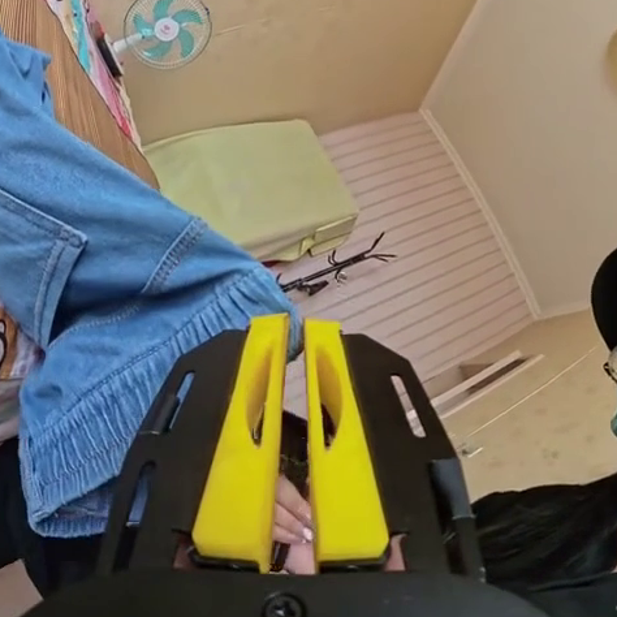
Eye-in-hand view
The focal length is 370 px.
Please tell me whether the spot at column 302, row 76 or the small fan at pixel column 165, row 27 is farther from the camera.
A) the spot at column 302, row 76
B) the small fan at pixel column 165, row 27

A)

What distance is the spot at column 419, row 52 from the camera at?
A) 3.81 meters
B) 5.93 meters
C) 2.44 meters

C)

Is the spot at column 182, row 73 or the spot at column 573, row 186 the nearer one?
A) the spot at column 182, row 73
B) the spot at column 573, row 186

A)

Let me check the distance from the small fan at pixel column 165, row 27 to the spot at column 419, row 52.
A) 2.97 meters
B) 4.24 meters
C) 2.08 meters

C)

Give me the depth of the spot at column 526, row 168.
A) 1.17 meters
B) 2.49 meters

B)

Give me the direct distance from the spot at column 405, row 73 to the spot at column 573, row 186.
A) 1.59 meters
B) 3.58 meters
C) 2.39 meters

A)

Let me know whether the spot at column 405, row 73 is farther from the camera than 5 meters.
A) Yes
B) No

B)

How far is the spot at column 490, row 300 from where the picture was taken?
A) 2.94 meters
B) 2.04 meters
C) 1.42 meters
D) 4.23 meters

A)

